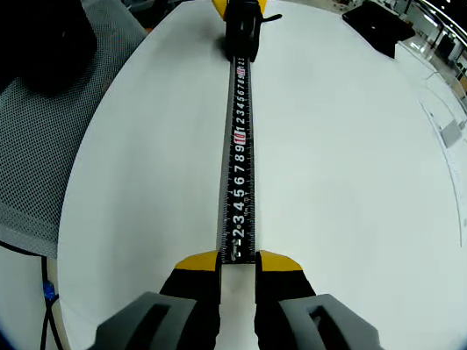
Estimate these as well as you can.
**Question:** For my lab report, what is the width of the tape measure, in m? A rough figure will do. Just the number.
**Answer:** 0.02

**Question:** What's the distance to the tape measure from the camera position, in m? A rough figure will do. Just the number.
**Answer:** 0.13

